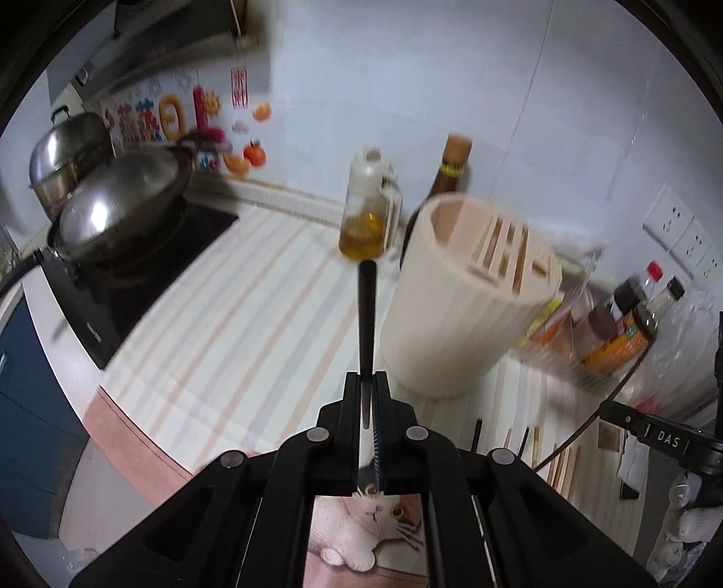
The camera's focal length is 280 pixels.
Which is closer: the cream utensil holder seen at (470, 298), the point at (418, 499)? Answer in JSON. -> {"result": "cream utensil holder seen at (470, 298)"}
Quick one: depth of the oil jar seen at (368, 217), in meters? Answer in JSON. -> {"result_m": 0.401}
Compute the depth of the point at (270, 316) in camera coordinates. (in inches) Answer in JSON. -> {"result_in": 15.1}
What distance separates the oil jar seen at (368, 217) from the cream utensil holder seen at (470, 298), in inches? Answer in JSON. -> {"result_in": 10.0}
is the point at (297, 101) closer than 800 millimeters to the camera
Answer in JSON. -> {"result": true}
